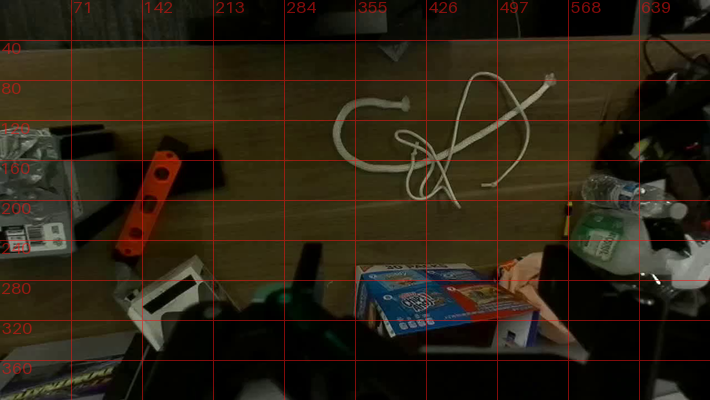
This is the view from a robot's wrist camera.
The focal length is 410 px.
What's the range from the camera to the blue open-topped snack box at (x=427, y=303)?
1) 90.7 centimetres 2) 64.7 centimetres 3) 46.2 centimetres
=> 2
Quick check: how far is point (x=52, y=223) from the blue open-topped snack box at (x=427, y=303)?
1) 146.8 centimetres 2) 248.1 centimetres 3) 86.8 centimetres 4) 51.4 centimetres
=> 4
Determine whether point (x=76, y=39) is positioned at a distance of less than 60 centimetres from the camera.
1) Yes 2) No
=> 2
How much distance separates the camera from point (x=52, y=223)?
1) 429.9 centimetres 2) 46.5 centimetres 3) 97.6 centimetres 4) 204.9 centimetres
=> 2
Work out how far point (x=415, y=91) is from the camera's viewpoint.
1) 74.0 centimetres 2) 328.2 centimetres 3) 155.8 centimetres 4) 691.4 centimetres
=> 1
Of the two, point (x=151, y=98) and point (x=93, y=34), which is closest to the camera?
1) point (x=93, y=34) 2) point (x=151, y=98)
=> 2
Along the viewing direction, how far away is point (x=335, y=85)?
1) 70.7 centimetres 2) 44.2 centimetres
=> 1
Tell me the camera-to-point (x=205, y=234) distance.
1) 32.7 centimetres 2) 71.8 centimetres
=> 2
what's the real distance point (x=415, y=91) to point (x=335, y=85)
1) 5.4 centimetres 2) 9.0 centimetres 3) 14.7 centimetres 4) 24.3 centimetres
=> 3
